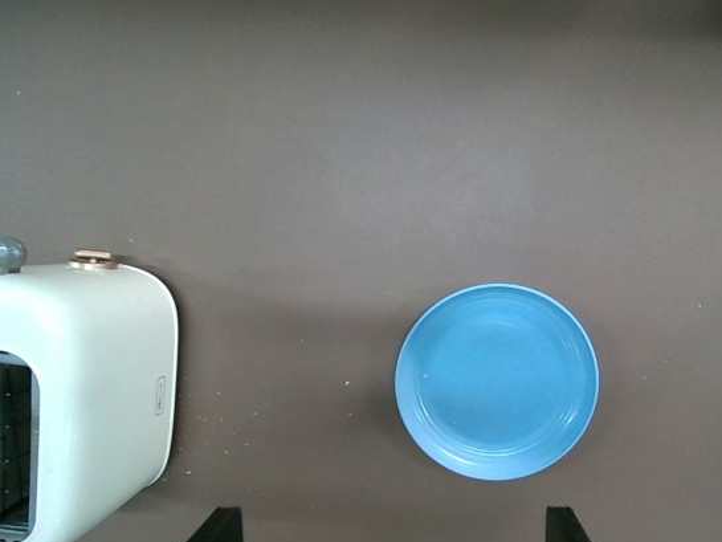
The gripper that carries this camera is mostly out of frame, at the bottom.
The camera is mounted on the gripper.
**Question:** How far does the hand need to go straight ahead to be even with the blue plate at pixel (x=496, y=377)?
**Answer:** around 35.7 centimetres

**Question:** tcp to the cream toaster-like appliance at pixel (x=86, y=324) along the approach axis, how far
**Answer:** around 22.0 centimetres

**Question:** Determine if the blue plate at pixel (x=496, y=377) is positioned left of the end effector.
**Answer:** no

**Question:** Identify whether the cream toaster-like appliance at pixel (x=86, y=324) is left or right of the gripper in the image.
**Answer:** left

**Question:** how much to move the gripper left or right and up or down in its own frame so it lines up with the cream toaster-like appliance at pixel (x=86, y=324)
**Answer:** left 24.5 centimetres and up 4.3 centimetres

